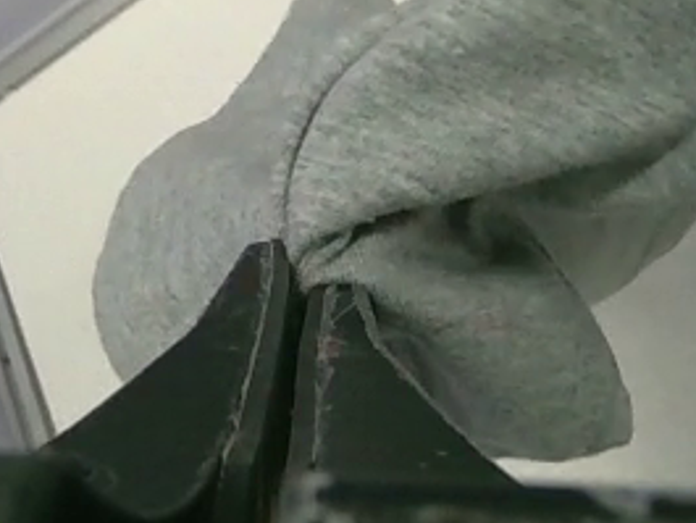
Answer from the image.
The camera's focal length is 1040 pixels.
| range to the spot at (605, 390) | 16.6 cm |
| front-most of the spot at (277, 385), the spot at (64, 385) | The spot at (277, 385) |
| depth of the spot at (40, 88) | 72.2 cm |
